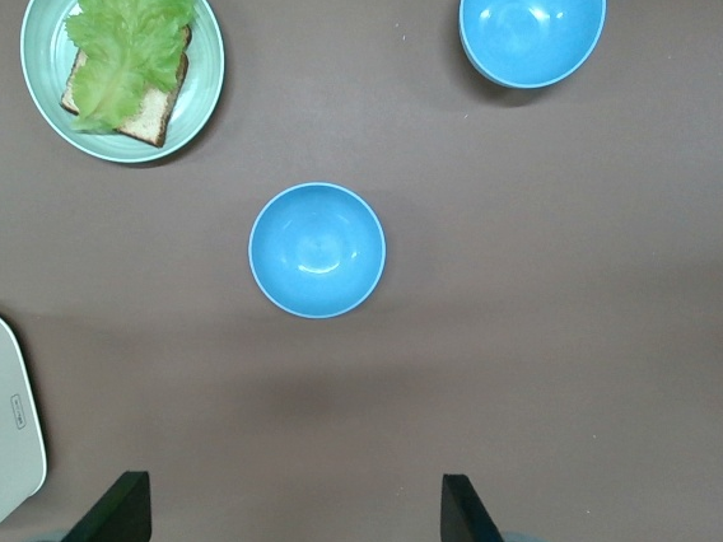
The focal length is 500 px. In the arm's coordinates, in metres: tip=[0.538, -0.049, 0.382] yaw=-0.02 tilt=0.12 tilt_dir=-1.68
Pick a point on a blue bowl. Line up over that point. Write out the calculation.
Blue bowl: at (316, 238)
Where the gripper would land: (323, 286)
Offset right in the image ≈ -0.007 m
Offset up in the image ≈ 0.050 m
Image right, in the arm's axes = (cos(yaw), sin(yaw)) = (cos(-0.02), sin(-0.02)) = (1.000, -0.020)
Image up, in the arm's axes = (-sin(yaw), cos(yaw)) = (0.020, 1.000)
Move = offset right * image right + offset up * image up = -0.007 * (1.000, -0.020) + 0.050 * (0.020, 1.000) = (-0.006, 0.050) m
Target = tip + move = (0.538, -0.049) + (-0.006, 0.050) = (0.532, 0.001) m
Distance to move = sqrt((-0.006)^2 + 0.050^2) = 0.050 m
Already lined up (within 0.02 m)? 0.050 >= 0.02, so no
